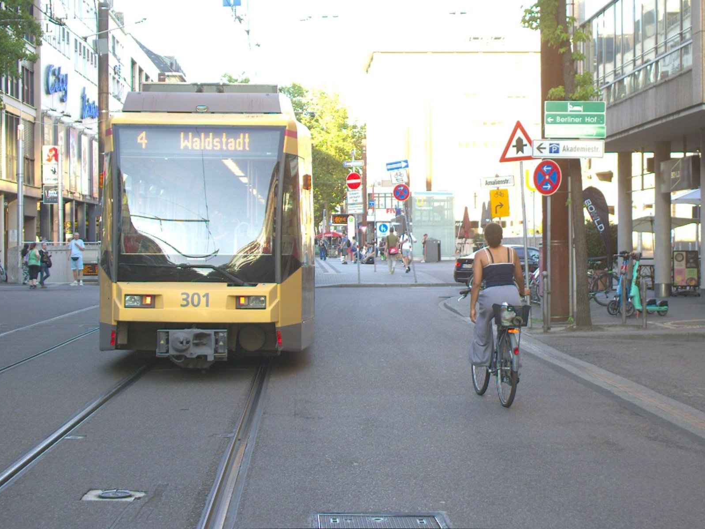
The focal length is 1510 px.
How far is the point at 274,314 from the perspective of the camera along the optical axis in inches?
630

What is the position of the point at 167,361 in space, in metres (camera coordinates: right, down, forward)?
(-1.92, 1.00, 15.67)

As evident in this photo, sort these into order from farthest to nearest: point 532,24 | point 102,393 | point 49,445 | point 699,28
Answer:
point 699,28
point 532,24
point 102,393
point 49,445

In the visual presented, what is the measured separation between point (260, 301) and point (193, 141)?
201 cm

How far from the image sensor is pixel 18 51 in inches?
1409

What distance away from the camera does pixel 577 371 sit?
18364 millimetres

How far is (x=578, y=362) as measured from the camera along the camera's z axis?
19981mm

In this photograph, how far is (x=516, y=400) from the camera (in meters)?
13.9

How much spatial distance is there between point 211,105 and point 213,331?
2.60 meters

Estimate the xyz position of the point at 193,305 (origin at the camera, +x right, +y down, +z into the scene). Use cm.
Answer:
(-168, 43, 1592)

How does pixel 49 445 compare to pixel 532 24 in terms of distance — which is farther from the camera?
pixel 532 24

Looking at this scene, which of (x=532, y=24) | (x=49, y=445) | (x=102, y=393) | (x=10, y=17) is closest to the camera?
(x=49, y=445)

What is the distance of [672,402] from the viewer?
49.2 feet

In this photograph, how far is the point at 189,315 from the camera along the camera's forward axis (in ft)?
52.2

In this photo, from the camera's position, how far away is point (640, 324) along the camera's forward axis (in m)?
26.7

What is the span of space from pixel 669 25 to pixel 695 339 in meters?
11.8

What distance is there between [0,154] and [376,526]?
62674mm

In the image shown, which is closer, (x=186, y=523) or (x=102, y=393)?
(x=186, y=523)

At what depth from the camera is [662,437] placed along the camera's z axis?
12.2 meters

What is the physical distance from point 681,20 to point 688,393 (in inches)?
696

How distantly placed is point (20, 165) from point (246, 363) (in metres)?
56.9

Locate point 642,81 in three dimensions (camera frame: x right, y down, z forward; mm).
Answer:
(7159, -4474, 37189)

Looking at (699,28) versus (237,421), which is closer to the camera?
(237,421)
